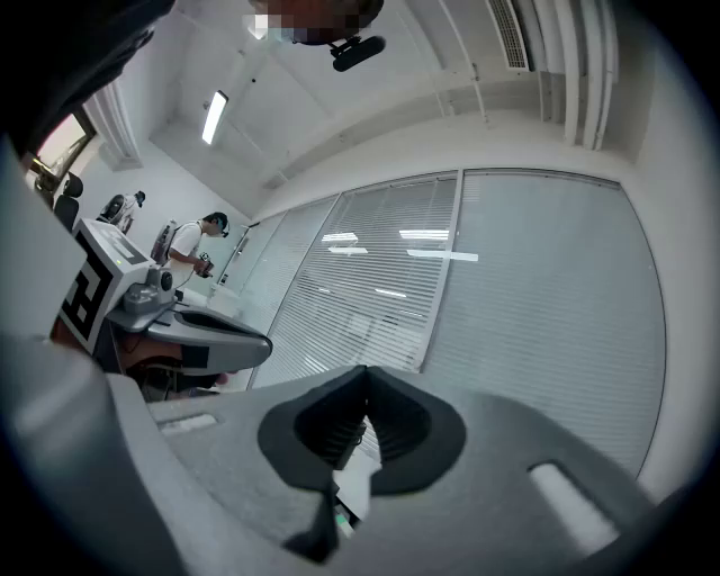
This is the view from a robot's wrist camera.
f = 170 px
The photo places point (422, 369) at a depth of 0.580 m.
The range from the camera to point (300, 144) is 1.873 m.
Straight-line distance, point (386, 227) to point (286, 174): 2.600 m.
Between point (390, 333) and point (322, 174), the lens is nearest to point (390, 333).
